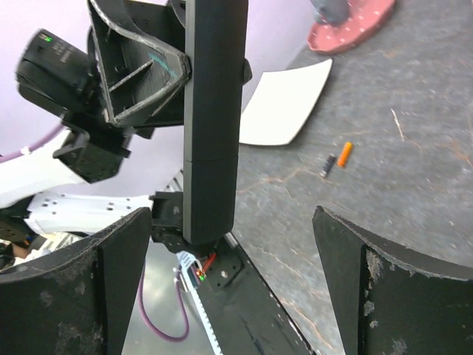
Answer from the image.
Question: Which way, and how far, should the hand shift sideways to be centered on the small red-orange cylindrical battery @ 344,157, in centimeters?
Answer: right: 17.8 centimeters

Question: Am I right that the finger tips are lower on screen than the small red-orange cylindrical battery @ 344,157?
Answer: yes

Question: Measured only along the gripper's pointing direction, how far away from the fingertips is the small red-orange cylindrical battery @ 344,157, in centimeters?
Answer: about 23.3 centimeters

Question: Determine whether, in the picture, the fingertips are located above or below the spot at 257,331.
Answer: above

